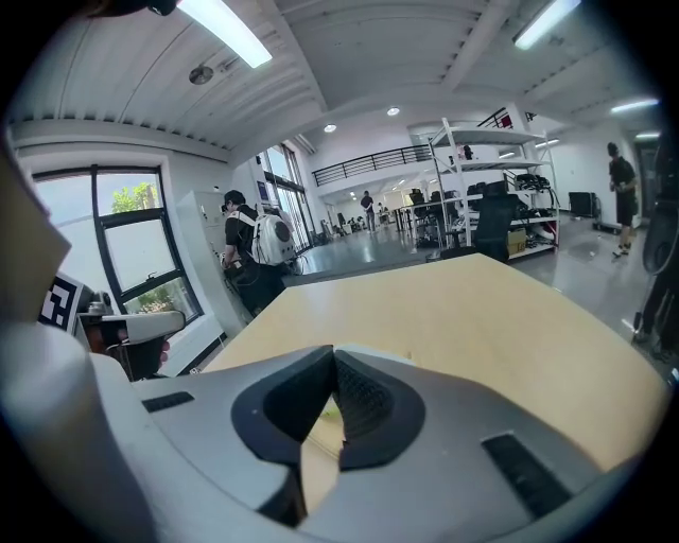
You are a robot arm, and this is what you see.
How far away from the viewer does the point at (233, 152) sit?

2.08 m

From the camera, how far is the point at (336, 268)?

2.64 m

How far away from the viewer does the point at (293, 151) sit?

4.90 m

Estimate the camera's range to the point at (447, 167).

1.56 m

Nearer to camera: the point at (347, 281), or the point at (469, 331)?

The point at (469, 331)

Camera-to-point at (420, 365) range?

0.25 m

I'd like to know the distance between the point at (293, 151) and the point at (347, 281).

6.24 m

